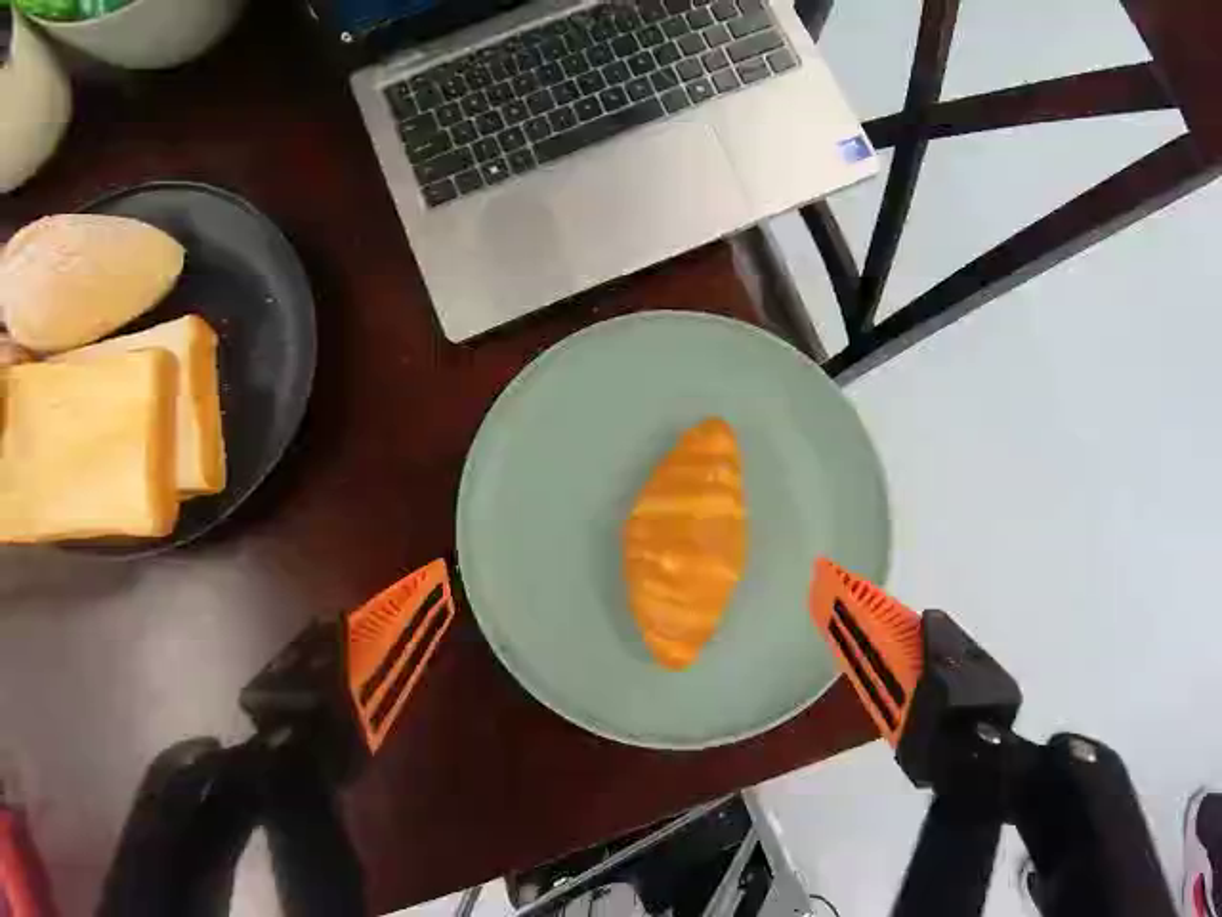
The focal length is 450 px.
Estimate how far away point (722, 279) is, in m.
0.300
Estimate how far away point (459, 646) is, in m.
0.274
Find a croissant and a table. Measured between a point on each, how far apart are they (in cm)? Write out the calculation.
Croissant: pixel (688, 545), depth ≈ 23.3 cm
Table: pixel (468, 805), depth ≈ 26.3 cm
Offset across the image ≈ 20.1 cm
Depth offset = 26.3 - 23.3 = 3.0 cm
Distance = √(offset across the image² + depth offset²) = √(20.1² + 3.0²) = 20.3 cm
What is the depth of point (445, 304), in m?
0.287
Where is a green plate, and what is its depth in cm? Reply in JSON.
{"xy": [545, 423], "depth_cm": 27.8}
